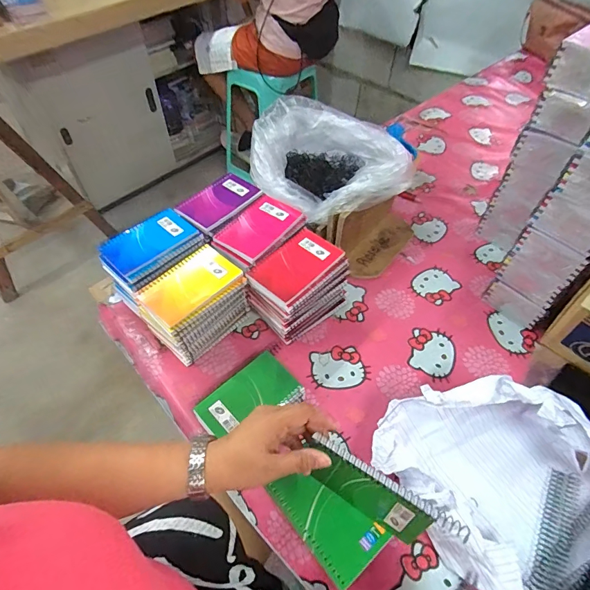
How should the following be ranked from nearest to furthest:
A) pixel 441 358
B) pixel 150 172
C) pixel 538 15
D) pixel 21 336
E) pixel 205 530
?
pixel 205 530, pixel 441 358, pixel 538 15, pixel 21 336, pixel 150 172

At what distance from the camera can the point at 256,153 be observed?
71.1cm

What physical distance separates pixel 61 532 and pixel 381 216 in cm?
70.6

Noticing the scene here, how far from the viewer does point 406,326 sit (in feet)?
2.15

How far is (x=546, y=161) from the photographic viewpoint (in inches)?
24.59

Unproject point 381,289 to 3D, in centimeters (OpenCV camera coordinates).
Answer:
(15.4, -1.1, 70.2)

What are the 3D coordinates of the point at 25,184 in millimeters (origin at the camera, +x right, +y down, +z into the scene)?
(-1291, -529, 1878)

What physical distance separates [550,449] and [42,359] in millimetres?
1547

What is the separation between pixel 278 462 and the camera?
1.227ft

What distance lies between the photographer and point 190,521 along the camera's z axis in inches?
20.41

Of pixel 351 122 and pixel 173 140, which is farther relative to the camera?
pixel 173 140

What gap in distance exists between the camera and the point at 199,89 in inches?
80.67

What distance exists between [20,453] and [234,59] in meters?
1.48

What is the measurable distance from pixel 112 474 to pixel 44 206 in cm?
188.2

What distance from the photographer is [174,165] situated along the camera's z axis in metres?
1.94

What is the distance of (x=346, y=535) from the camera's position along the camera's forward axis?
0.41 meters

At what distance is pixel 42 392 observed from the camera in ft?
4.44

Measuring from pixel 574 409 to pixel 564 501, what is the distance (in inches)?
4.69

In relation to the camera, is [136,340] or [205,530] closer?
[205,530]

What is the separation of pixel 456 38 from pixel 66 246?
180.4cm

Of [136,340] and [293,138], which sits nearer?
[136,340]

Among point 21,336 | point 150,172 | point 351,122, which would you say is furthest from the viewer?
point 150,172

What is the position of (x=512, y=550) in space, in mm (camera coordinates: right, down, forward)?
(245, 287, 442)
